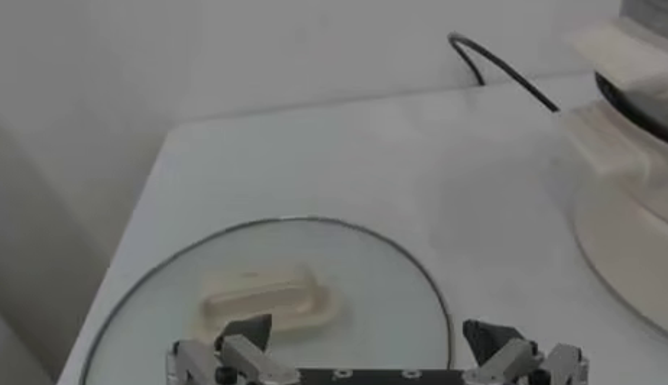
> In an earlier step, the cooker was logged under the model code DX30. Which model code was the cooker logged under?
DX30
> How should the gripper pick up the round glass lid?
Grip it firmly by the raised cream handle in the middle and lift it slowly, keeping it level.
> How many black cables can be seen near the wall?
One
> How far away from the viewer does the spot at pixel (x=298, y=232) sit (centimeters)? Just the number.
44.5
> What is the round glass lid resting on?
A white tabletop
